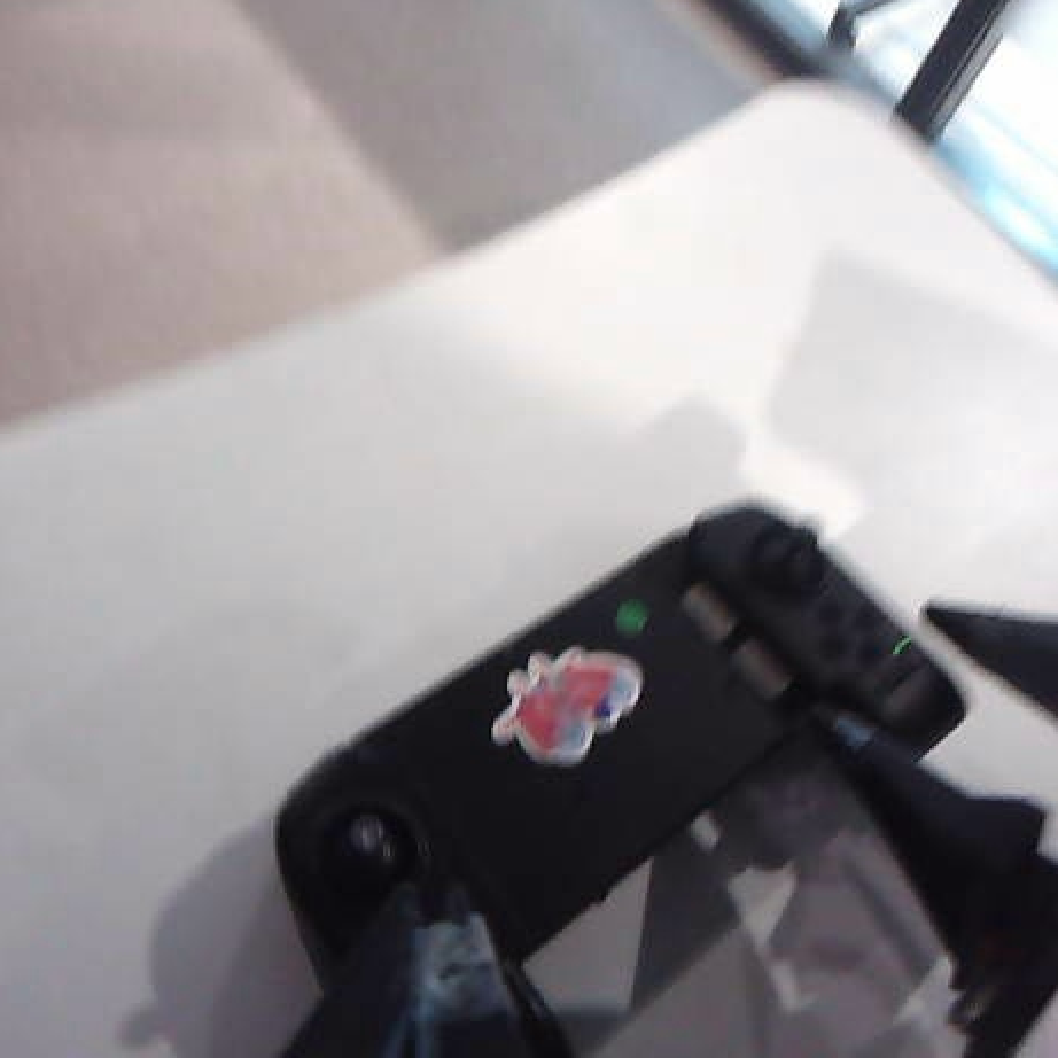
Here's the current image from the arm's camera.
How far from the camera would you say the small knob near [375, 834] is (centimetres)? 28.9 cm
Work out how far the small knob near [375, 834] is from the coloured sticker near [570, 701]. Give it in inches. 3.0 in
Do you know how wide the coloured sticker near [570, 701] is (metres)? 0.036 m
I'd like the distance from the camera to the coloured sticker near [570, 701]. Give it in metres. 0.330 m
